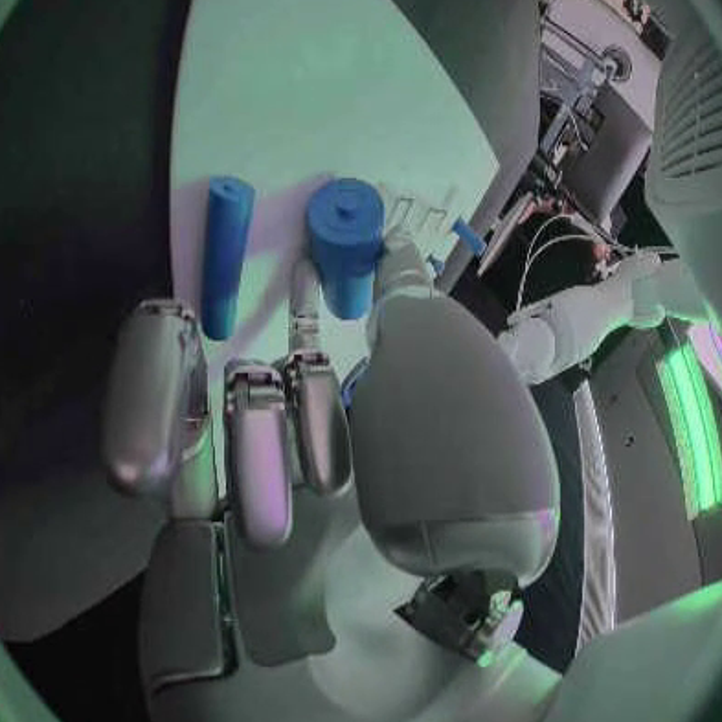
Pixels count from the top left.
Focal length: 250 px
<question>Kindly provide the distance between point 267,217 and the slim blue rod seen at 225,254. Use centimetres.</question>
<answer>about 3.0 centimetres</answer>
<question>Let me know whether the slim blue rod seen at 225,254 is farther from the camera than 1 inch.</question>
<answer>yes</answer>
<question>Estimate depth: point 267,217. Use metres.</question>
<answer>about 0.091 metres</answer>
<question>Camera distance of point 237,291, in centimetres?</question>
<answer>about 8.4 centimetres</answer>
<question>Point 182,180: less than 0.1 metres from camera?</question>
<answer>yes</answer>
